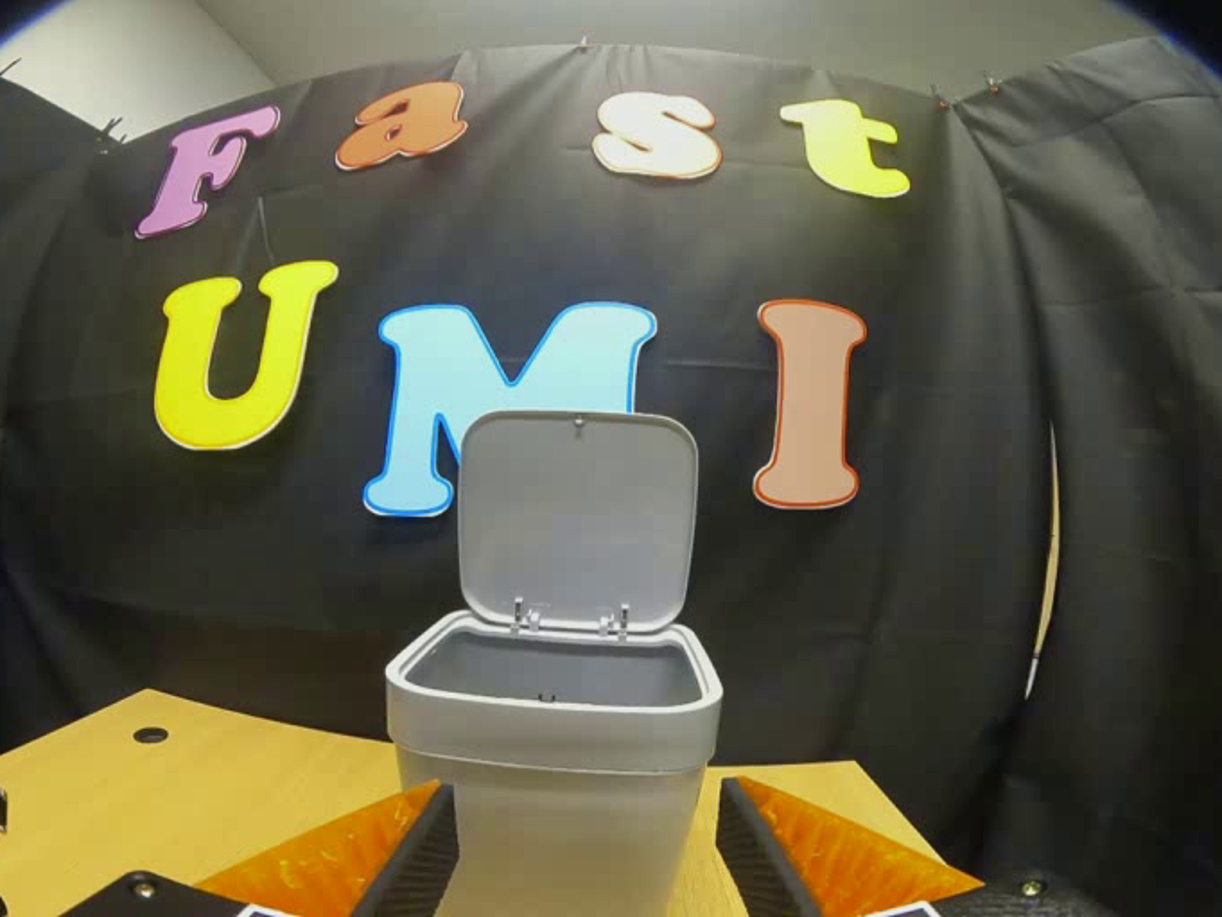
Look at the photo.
The direct distance between the lid at (576, 478) and the pale grey desktop bin at (553, 684) works out to 209 millimeters.
In reality, the lid at (576, 478) is 197 millimeters wide.
